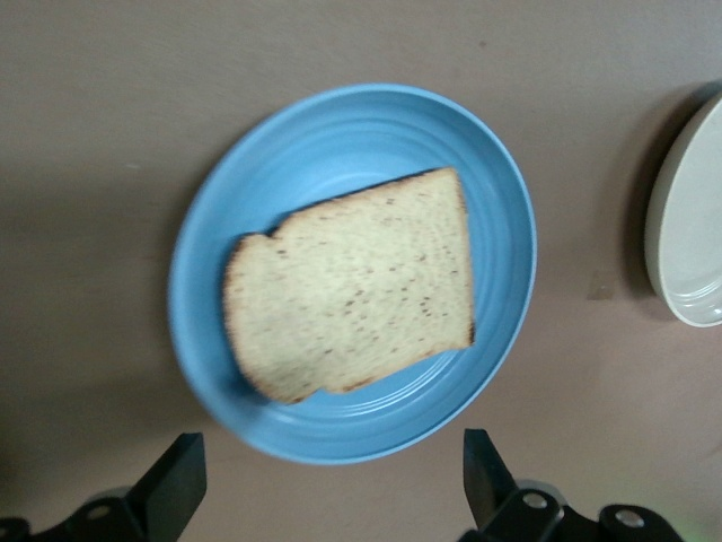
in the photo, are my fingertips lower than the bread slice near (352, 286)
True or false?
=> True.
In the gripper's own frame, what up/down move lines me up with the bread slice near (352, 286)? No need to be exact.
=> Move the gripper 0.05 m up.
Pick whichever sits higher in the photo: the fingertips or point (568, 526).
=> The fingertips are higher in the photo.
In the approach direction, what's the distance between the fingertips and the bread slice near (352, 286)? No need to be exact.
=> Looks like 0.07 m.
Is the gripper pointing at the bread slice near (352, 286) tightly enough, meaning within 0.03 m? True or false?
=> false
